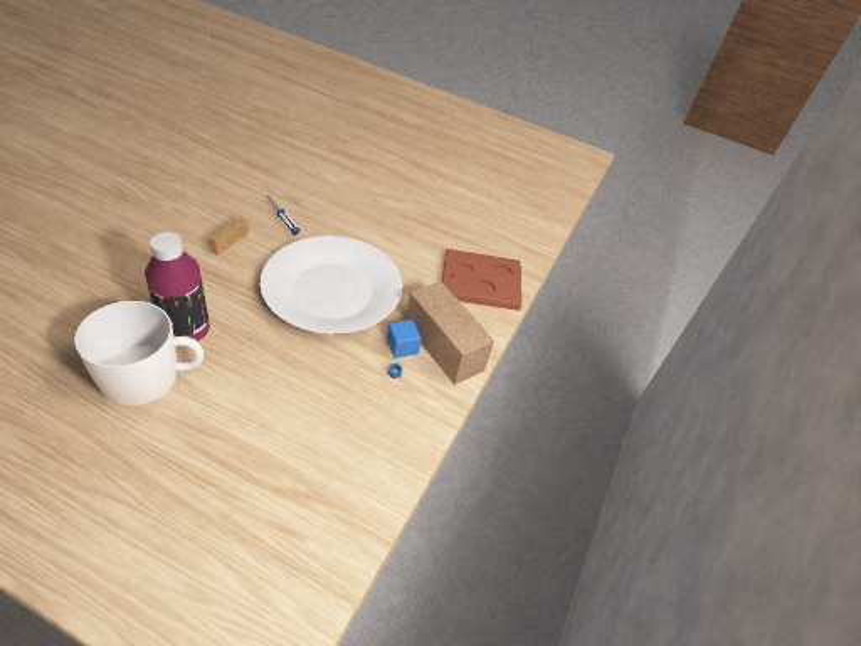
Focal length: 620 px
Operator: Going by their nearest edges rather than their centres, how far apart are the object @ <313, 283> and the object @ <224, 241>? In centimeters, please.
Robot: about 7.0 cm
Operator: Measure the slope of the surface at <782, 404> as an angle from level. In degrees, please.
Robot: about 90 deg
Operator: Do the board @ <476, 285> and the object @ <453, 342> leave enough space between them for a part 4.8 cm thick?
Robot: no
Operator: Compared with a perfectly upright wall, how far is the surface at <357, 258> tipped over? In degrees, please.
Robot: about 66 deg
